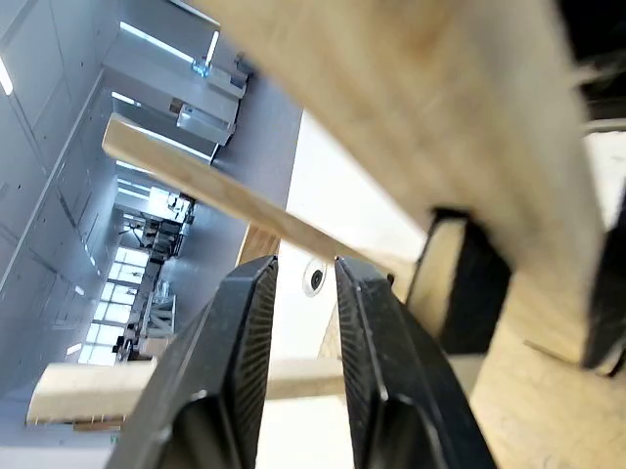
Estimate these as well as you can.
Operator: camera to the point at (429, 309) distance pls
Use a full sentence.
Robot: The distance between the lens and the point at (429, 309) is 2.7in.
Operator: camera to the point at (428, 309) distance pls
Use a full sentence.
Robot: The distance between the lens and the point at (428, 309) is 2.7in.
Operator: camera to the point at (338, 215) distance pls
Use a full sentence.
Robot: The distance between the lens and the point at (338, 215) is 15.1in.
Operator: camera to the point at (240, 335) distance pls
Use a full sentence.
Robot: The distance between the lens and the point at (240, 335) is 2.4in.
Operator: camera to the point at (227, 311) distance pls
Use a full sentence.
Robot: The distance between the lens and the point at (227, 311) is 2.6in.
